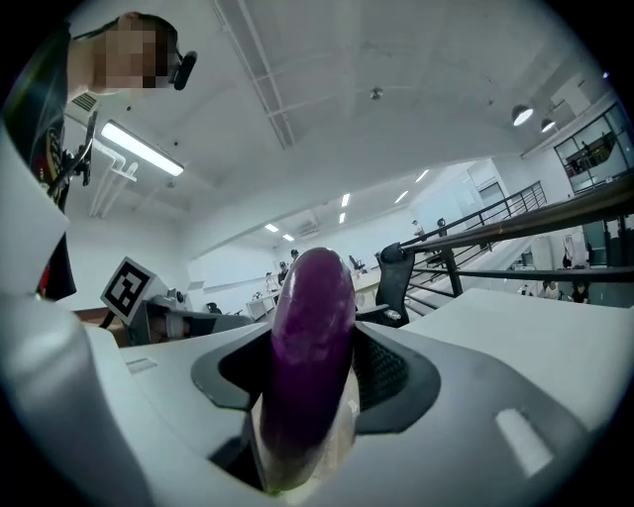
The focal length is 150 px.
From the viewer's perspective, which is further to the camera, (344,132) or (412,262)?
(344,132)

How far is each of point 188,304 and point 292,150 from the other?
140.20 inches

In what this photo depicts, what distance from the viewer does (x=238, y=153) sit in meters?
2.103

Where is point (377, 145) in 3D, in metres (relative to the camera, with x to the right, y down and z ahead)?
(1.010, -1.779, 2.069)

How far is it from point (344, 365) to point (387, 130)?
314.1cm

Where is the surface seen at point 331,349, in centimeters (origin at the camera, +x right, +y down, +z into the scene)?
(0.8, 5.7, 7.9)

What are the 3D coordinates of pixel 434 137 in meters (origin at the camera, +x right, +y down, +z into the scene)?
(2.144, -2.106, 1.898)

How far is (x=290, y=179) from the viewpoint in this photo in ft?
7.524

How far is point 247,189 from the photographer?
2395mm

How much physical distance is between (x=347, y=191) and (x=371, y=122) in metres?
1.413

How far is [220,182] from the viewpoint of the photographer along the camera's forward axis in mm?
2473

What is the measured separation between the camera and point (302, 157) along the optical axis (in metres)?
2.249

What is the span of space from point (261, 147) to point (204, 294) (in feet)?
10.605

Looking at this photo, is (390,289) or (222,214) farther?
(222,214)

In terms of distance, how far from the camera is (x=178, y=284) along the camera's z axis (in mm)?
2294

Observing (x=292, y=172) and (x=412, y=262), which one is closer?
(x=412, y=262)

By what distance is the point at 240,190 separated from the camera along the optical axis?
241.2 centimetres

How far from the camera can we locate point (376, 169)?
2.123 metres

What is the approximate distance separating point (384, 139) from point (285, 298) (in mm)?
2985

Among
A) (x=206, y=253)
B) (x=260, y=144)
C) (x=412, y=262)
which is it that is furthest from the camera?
(x=206, y=253)

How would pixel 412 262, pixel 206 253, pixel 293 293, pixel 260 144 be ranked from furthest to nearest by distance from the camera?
1. pixel 206 253
2. pixel 260 144
3. pixel 412 262
4. pixel 293 293

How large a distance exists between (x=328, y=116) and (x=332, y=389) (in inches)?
118.67

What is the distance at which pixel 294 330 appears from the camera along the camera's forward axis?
0.259 ft
